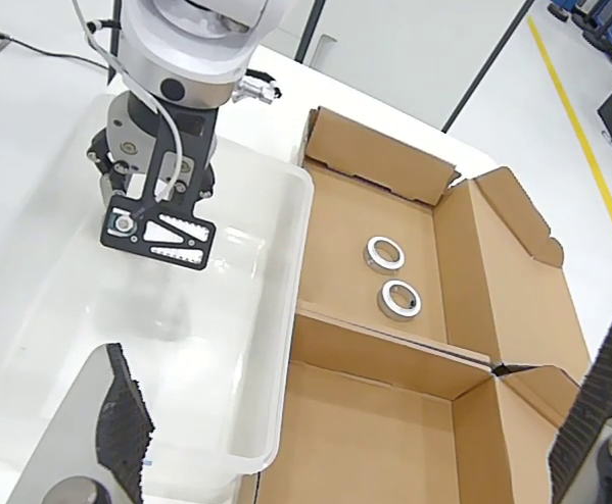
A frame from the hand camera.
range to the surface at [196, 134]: 35.9cm.
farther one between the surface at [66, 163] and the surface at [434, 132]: The surface at [434, 132].
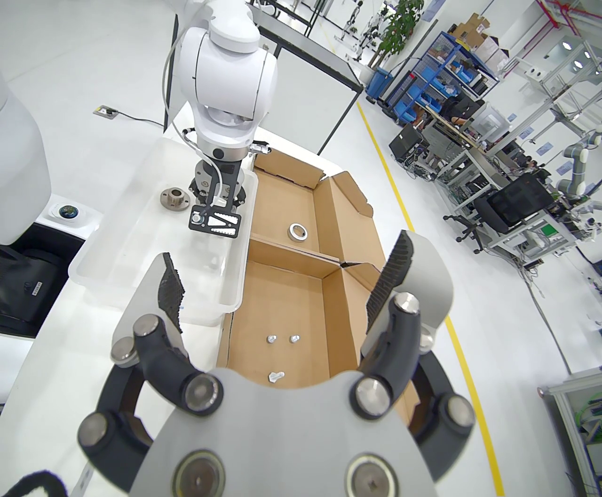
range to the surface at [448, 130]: 366.4cm.
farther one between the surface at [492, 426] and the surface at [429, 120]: The surface at [429, 120].
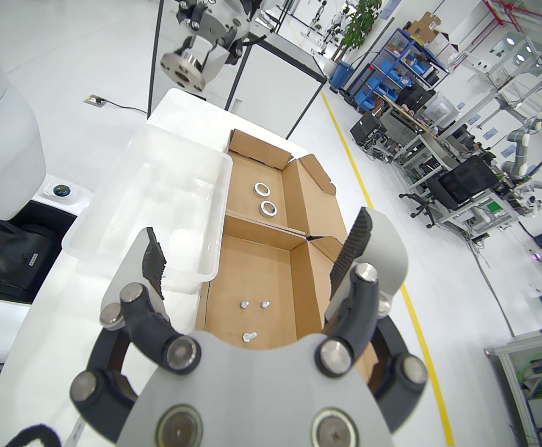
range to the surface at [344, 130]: 375.5cm.
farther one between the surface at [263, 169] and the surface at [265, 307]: The surface at [263, 169].
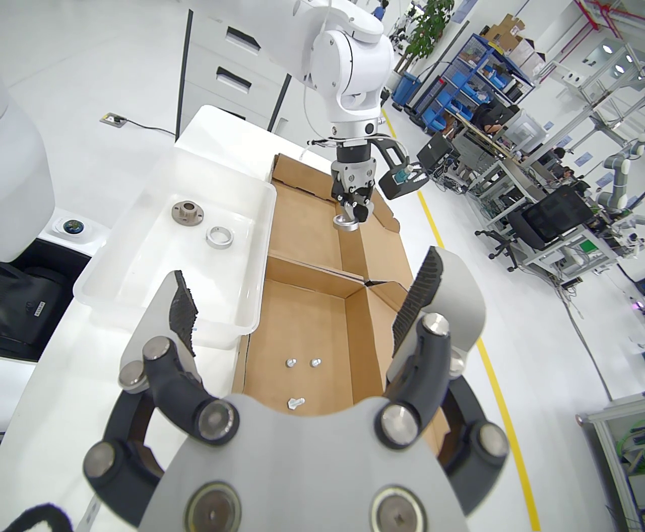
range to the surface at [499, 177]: 383.9cm.
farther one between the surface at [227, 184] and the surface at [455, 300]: The surface at [227, 184].
